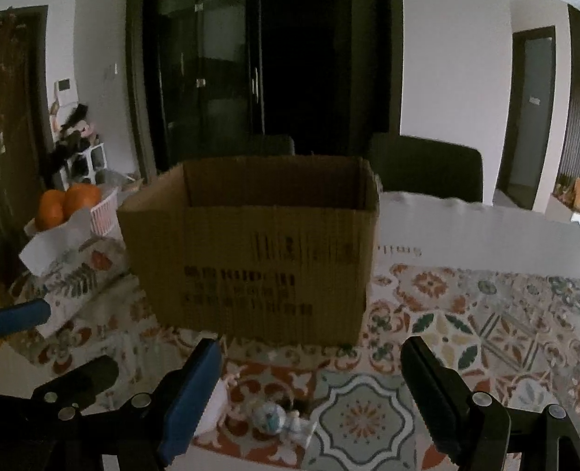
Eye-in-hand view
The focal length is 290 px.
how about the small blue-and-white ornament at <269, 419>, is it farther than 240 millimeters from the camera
No.

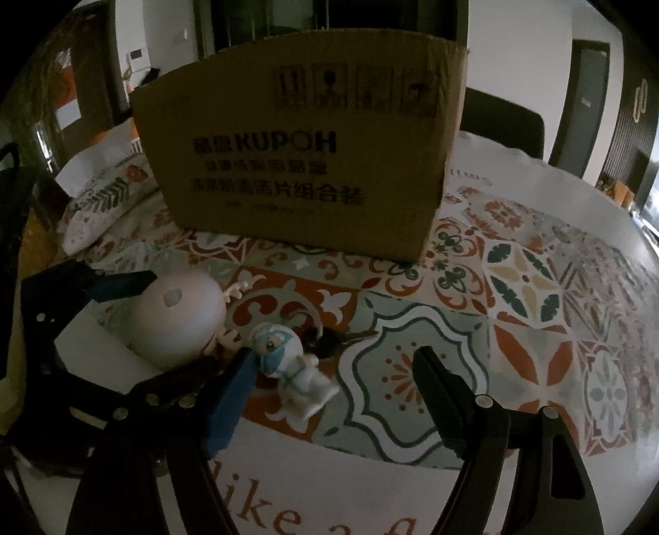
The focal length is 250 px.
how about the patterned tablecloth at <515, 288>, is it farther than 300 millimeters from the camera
No.

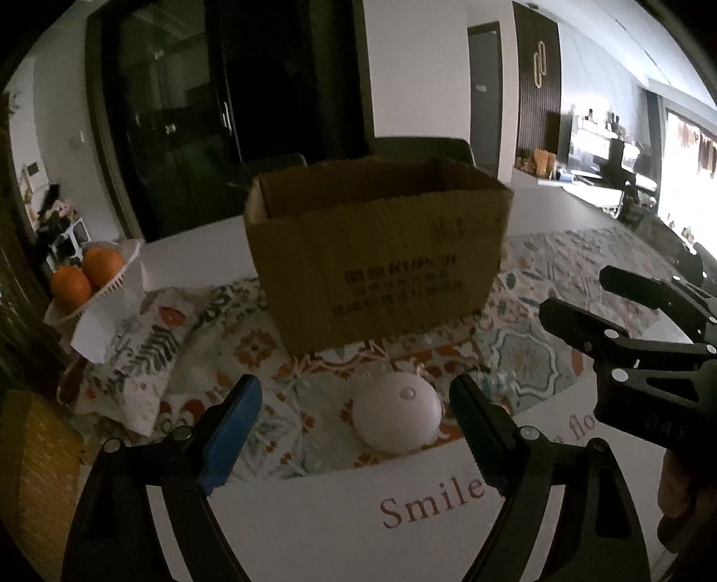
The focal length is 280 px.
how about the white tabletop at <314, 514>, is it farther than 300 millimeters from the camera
No.

